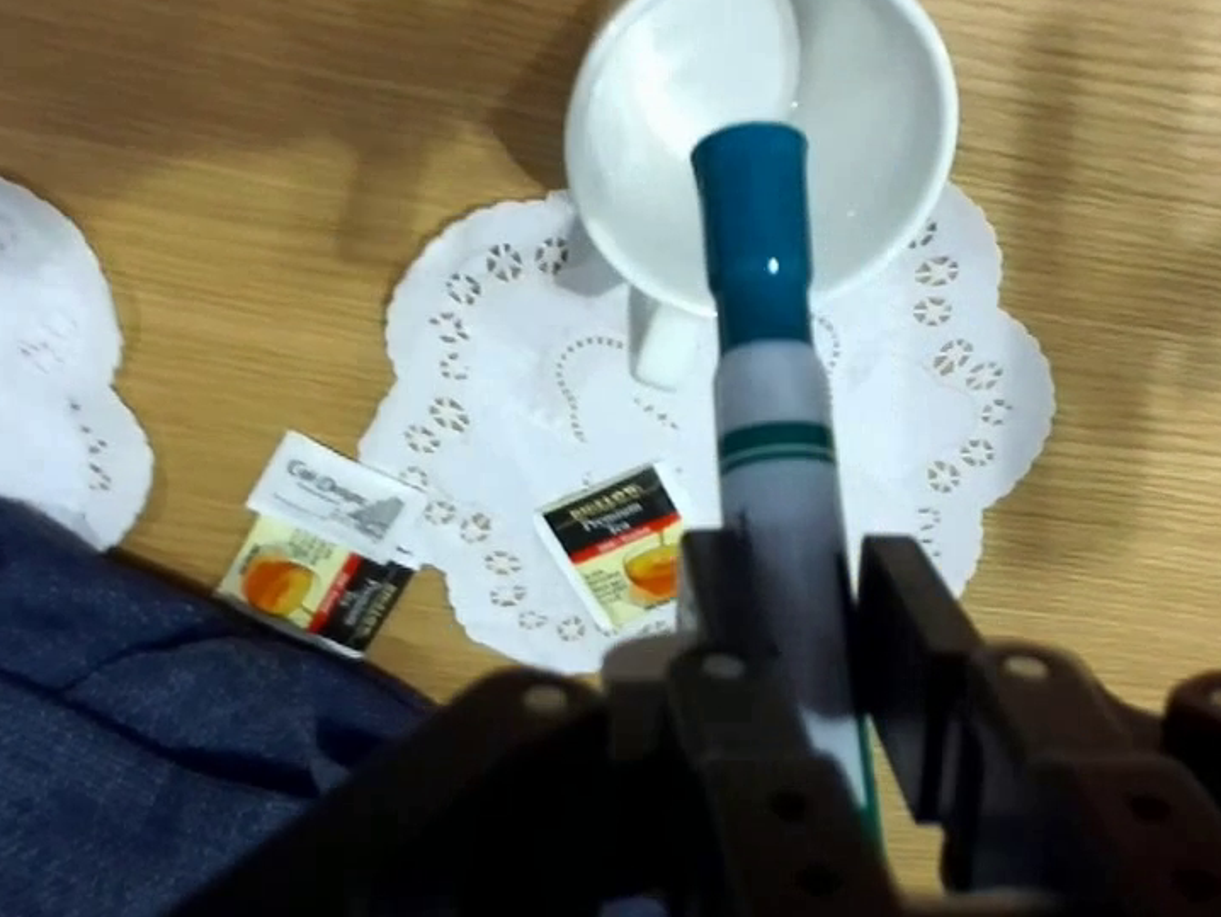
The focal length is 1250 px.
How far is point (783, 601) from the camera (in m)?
0.169
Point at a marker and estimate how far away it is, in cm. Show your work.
Pixel: (754, 199)
Edges: (720, 484), (837, 472)
Span in pixels = sqrt((837 - 720)^2 + (484 - 472)^2) = 118 px
Actual span ≈ 1.7 cm
Depth = focal length * actual span / span in pixels = 1250 * 1.7 / 118 = 18.0 cm
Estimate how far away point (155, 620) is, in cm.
45.8
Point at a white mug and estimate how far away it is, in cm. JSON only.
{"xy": [760, 29], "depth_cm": 36.0}
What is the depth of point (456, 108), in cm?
38.2
